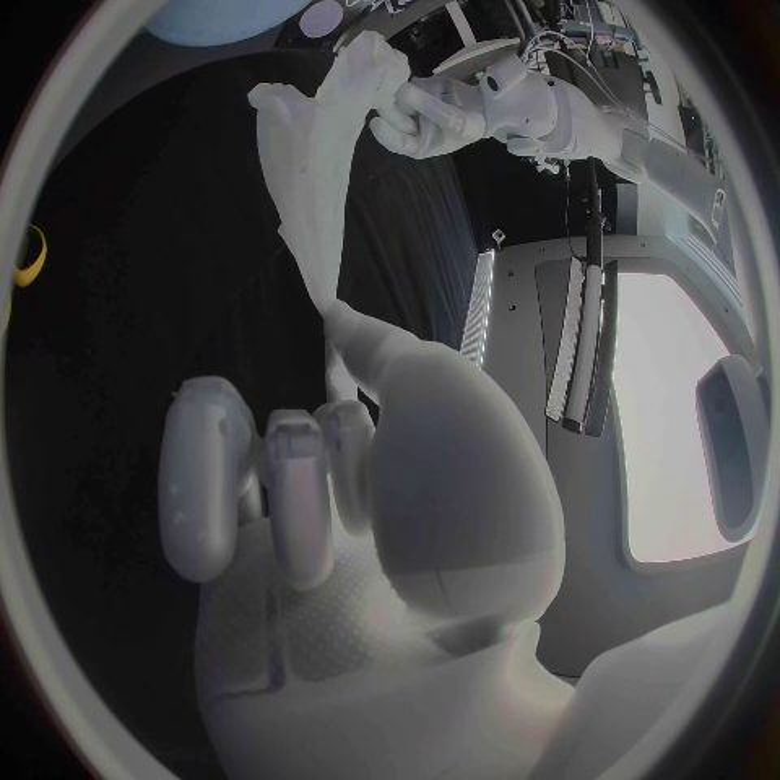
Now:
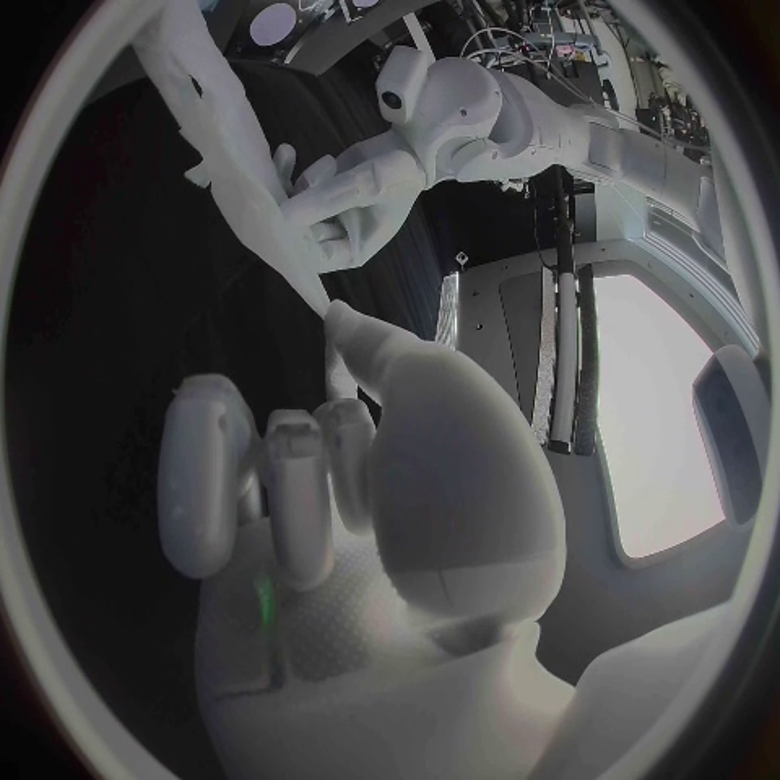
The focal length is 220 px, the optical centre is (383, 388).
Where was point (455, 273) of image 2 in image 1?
[491, 251]
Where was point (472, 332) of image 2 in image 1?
[504, 312]
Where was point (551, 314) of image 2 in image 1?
[576, 304]
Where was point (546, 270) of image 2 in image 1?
[575, 260]
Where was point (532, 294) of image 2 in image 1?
[562, 282]
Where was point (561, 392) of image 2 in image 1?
[578, 376]
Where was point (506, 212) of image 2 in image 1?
[542, 196]
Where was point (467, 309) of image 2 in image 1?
[501, 289]
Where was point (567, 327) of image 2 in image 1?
[590, 318]
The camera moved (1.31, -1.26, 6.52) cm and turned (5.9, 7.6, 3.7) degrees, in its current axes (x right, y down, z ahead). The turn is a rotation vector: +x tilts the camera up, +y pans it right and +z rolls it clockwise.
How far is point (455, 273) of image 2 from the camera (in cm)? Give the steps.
In image 1: (491, 251)
Lens distortion: too large to triangulate
Depth by eye: about 236.6 cm
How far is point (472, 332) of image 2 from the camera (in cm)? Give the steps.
In image 1: (504, 312)
Lens distortion: too large to triangulate
Depth by eye: about 177.1 cm
